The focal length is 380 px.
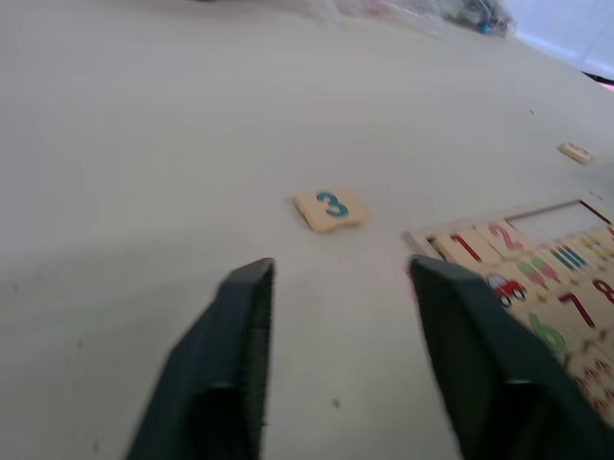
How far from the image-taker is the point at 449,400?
7.3cm

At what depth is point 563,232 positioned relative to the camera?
0.257 m

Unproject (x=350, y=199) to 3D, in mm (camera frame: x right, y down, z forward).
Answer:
(25, -17, 218)

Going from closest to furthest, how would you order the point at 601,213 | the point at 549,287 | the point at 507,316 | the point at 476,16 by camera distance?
the point at 507,316 < the point at 549,287 < the point at 601,213 < the point at 476,16

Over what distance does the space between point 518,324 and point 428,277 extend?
0.024 metres

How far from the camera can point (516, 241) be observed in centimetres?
23.1

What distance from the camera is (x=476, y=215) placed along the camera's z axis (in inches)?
9.60

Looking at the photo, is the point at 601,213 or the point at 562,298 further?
the point at 601,213

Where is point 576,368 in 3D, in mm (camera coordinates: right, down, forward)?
(123, 64, 170)

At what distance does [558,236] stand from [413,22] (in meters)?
0.457

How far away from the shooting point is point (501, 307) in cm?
7.0

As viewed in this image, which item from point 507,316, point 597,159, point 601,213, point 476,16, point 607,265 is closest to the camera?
point 507,316

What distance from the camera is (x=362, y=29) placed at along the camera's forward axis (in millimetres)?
497

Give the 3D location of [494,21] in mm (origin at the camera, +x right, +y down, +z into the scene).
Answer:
(355, -393, 705)

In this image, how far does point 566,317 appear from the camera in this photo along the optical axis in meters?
0.192

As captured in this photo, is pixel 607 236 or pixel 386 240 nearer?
pixel 386 240

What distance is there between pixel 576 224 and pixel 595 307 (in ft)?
0.292

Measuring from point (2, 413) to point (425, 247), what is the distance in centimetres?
18.6

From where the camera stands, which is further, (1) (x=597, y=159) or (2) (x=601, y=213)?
(1) (x=597, y=159)

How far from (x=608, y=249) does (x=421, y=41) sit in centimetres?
40.2

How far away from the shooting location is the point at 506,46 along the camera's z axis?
0.686 metres

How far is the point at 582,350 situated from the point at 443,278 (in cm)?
15.1

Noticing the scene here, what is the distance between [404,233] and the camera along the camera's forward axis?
211 mm
